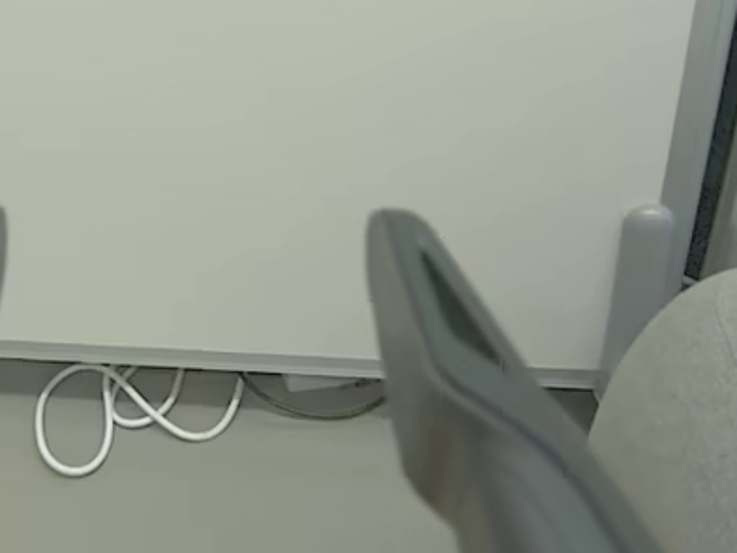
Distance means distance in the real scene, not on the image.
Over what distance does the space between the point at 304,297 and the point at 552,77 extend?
0.275m

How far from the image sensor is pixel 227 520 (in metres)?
0.786

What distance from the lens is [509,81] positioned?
0.717 m

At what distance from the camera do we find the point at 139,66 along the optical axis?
70.3 centimetres

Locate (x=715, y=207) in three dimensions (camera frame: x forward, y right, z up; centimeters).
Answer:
(79.3, 27.1, 5.8)

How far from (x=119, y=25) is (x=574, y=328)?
0.460 metres

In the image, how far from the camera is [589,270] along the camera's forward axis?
2.644ft

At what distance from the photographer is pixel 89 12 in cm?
67.9

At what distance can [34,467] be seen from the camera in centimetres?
81.5

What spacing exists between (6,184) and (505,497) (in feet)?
2.487

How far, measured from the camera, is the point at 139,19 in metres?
0.683

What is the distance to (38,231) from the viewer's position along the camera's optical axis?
779 mm

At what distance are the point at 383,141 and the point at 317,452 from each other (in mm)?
300

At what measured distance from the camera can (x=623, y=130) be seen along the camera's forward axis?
74.1 centimetres

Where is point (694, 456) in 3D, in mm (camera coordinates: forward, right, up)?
(427, 134, -75)

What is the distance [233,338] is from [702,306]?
45.0 cm

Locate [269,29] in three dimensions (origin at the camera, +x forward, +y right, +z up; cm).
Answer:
(69.1, -7.7, 18.9)

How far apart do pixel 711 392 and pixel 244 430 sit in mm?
522
